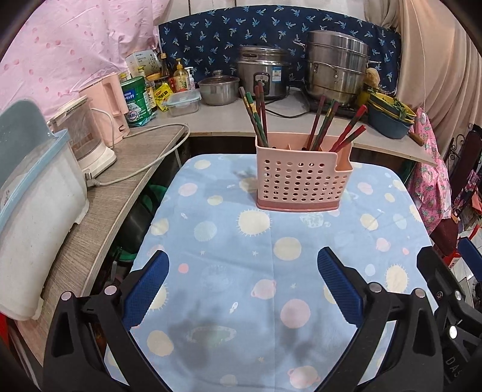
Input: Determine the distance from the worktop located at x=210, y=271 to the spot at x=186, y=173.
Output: about 0.286 m
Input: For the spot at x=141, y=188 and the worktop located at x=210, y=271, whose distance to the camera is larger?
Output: the spot at x=141, y=188
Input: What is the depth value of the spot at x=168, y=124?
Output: about 0.573 m
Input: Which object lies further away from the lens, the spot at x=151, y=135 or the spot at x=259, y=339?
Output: the spot at x=151, y=135
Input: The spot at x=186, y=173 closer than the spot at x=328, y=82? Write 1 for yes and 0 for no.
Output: 1
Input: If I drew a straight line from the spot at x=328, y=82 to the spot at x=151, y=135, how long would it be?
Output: about 0.689 m
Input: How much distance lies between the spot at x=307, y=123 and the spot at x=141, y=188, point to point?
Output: about 0.570 m
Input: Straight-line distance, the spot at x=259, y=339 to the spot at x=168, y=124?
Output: about 0.647 m
